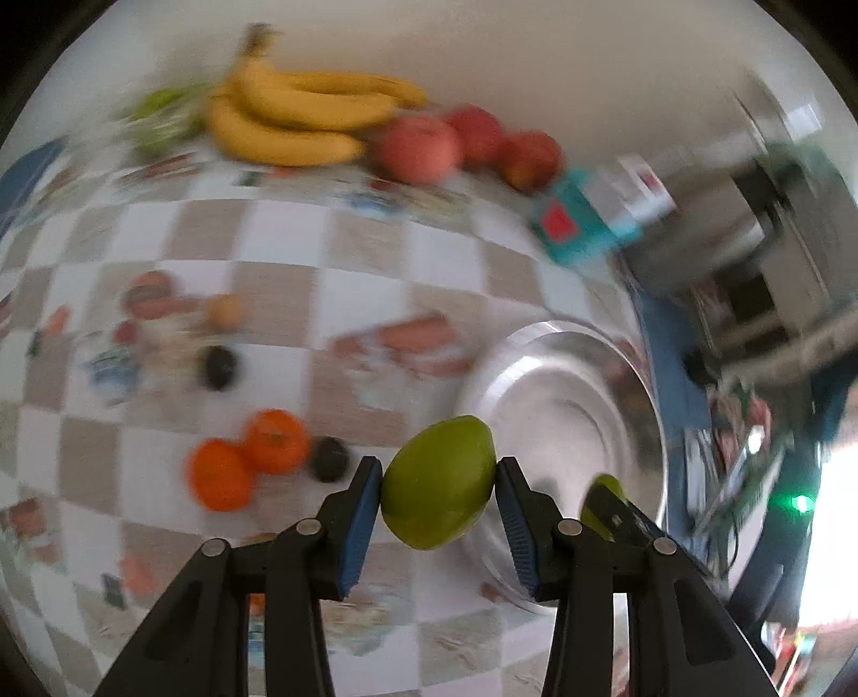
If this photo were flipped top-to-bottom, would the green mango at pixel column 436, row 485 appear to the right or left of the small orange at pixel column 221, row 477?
Right.
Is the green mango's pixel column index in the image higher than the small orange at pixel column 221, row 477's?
Yes.
